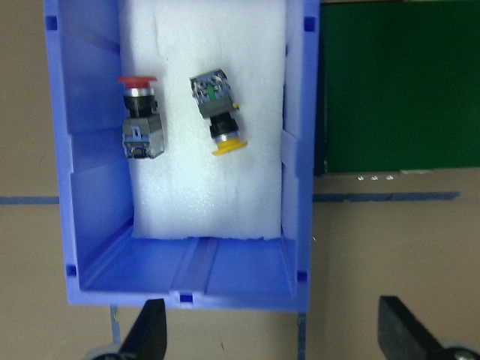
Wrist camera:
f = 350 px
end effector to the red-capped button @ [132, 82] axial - 15.4 centimetres.
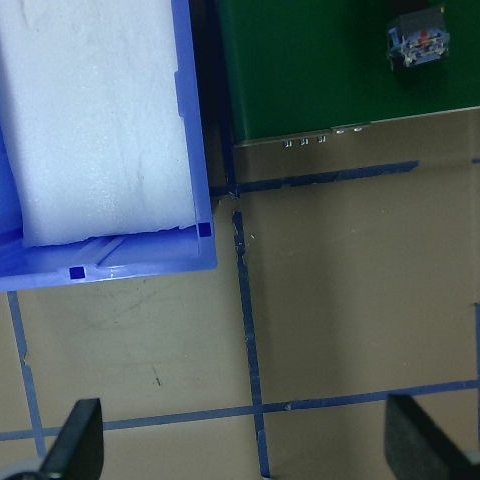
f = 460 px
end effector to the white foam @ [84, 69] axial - 25.6 centimetres.
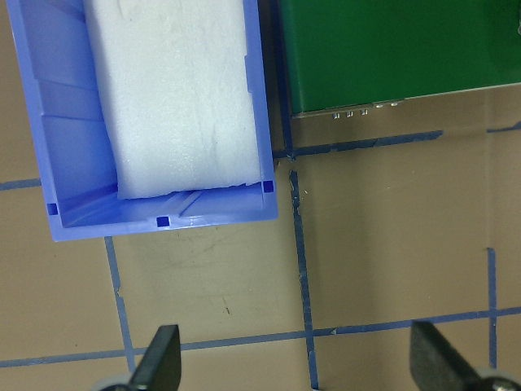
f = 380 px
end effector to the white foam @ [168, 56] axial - 25.2 centimetres.
